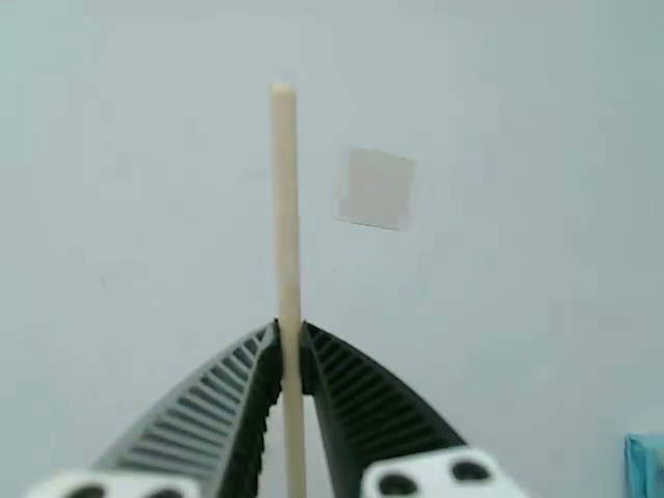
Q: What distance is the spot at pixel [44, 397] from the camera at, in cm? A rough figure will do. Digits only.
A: 32
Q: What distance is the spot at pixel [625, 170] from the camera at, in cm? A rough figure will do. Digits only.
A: 41
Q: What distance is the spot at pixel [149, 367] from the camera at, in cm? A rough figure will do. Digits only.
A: 33
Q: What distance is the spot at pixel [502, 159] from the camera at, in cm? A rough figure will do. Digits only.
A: 38
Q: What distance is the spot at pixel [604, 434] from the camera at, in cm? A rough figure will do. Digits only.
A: 47
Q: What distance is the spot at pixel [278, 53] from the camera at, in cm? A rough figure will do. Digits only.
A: 32
